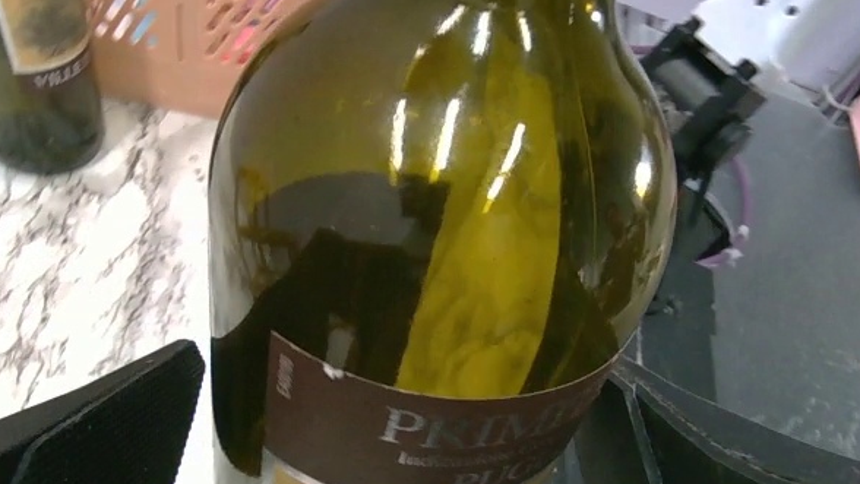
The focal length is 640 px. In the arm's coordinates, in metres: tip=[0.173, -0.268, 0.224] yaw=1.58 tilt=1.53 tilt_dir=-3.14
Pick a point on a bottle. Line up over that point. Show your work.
Bottle: pixel (442, 203)
Spot straight below the gripper: (379, 353)
Offset right in the image ≈ -0.007 m (as if seen from straight overhead; perspective puts the point's pixel right of the landing spot)
Offset up in the image ≈ -0.025 m (as if seen from straight overhead; perspective puts the point's pixel above the landing spot)
Image right, in the arm's axes = (cos(yaw), sin(yaw)) = (cos(1.58), sin(1.58)) = (-0.009, 1.000)
Image up, in the arm's axes = (-sin(yaw), cos(yaw)) = (-1.000, -0.009)
Move = offset right · image right + offset up · image up = -0.007 · (-0.009, 1.000) + (-0.025) · (-1.000, -0.009) = (0.025, -0.007) m
Target = tip + move = (0.173, -0.268) + (0.025, -0.007) = (0.198, -0.275) m
Distance to move = √(0.025² + (-0.007)²) = 0.026 m
Lined up to begin with (within 0.02 m)? 0.026 ≥ 0.02, so no
